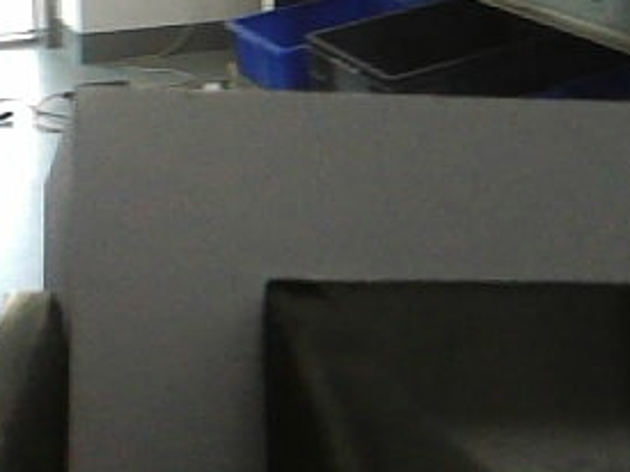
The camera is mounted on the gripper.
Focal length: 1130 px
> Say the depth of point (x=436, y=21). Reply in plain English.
104.2 inches or so.
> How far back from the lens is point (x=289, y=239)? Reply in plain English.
The camera is 4.5 inches from point (x=289, y=239).
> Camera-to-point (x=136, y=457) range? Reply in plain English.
Approximately 4.3 inches.
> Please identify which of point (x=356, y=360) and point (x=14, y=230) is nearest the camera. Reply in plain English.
Point (x=356, y=360), it seems.
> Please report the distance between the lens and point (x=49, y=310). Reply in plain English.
That's 4.5 inches.
